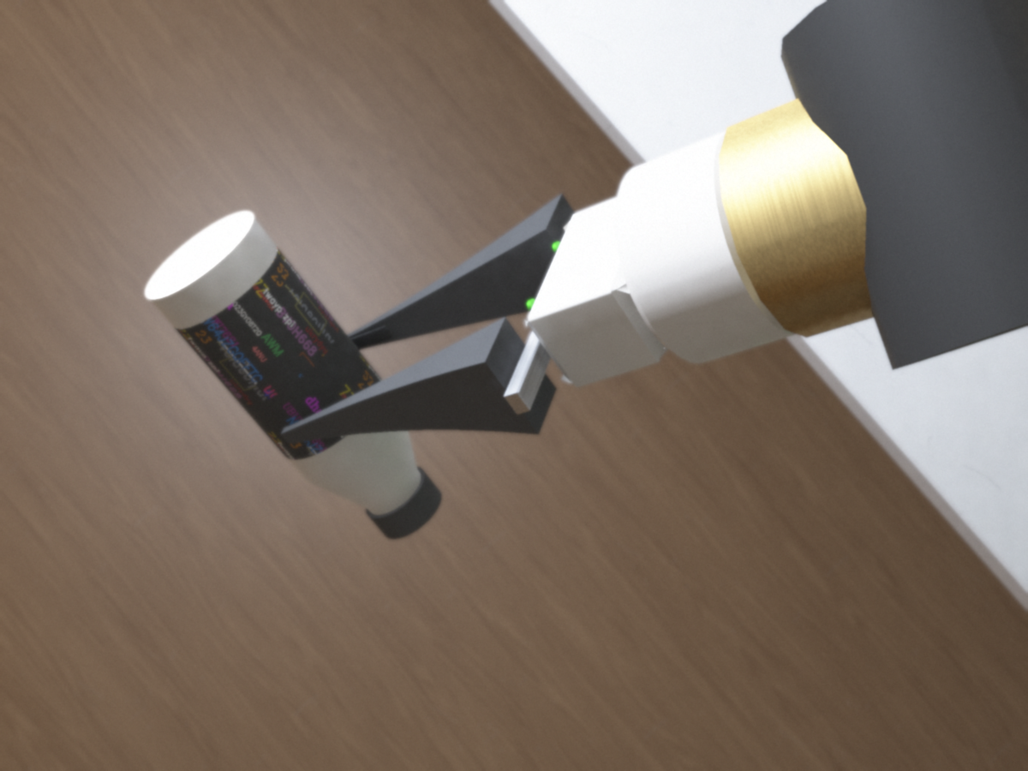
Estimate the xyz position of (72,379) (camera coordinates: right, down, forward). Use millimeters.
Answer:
(-461, -6, 1467)

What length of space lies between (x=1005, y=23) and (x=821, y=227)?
0.240ft

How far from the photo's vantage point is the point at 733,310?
0.431m

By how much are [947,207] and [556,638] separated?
1130 mm

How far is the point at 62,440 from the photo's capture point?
1460 millimetres

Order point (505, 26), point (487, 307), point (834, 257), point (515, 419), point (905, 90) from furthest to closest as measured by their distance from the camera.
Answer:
1. point (505, 26)
2. point (487, 307)
3. point (515, 419)
4. point (834, 257)
5. point (905, 90)

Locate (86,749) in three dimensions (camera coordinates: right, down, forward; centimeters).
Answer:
(-43.5, 37.0, 143.0)

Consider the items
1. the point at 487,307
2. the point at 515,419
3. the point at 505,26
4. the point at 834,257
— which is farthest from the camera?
the point at 505,26

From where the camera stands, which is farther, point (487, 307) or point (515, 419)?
point (487, 307)

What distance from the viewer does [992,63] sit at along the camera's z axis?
1.202 feet

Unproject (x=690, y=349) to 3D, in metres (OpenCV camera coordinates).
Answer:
(0.057, -0.012, 0.450)

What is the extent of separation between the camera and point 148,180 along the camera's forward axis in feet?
4.893

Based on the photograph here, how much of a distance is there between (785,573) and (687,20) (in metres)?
0.789

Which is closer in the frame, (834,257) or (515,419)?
(834,257)

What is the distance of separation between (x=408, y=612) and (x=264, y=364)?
0.963 m

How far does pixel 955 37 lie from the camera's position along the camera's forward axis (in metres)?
0.369

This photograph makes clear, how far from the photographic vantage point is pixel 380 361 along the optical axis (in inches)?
58.31

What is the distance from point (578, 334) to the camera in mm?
459

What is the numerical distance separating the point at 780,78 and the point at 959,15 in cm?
46.5

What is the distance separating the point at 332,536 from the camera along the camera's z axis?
1.461 meters

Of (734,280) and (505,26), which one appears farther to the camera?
(505,26)

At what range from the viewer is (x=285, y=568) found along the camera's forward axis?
4.775ft

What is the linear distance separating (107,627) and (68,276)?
369mm
